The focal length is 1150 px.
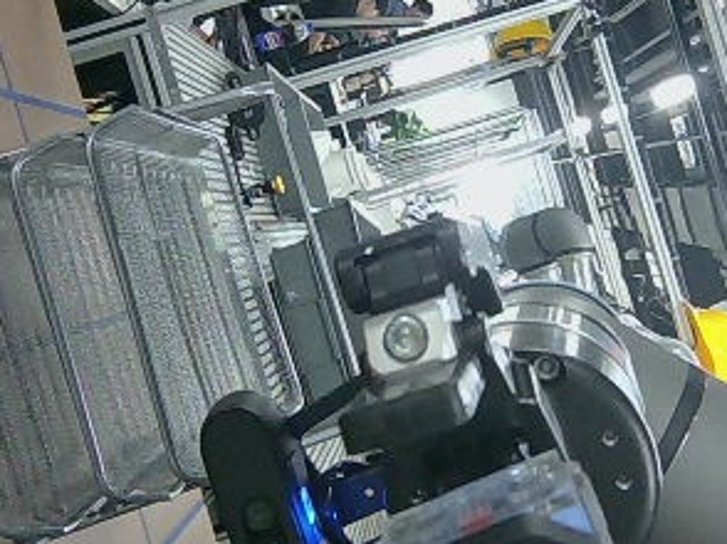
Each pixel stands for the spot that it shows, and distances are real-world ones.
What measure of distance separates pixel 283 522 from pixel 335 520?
0.017 meters

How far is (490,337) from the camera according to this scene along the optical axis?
23.6 centimetres

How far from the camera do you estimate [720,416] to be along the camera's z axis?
16.56 inches

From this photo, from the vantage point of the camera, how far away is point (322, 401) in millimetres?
318

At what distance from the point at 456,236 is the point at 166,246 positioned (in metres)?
0.702

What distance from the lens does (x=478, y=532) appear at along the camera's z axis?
160 mm

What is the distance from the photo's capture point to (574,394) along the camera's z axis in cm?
29.5

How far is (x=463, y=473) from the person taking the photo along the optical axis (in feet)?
0.762

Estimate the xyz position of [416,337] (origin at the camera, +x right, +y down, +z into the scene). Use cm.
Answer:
(1.1, 1.3, 22.8)

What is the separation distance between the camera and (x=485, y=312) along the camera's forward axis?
24.0cm

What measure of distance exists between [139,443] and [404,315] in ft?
2.257

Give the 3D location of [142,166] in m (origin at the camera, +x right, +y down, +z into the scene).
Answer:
(-0.171, -0.082, 0.902)

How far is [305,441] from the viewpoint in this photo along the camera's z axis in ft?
1.202

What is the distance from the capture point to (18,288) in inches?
38.34

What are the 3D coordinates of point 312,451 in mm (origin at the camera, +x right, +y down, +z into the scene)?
(-16, 58, 378)
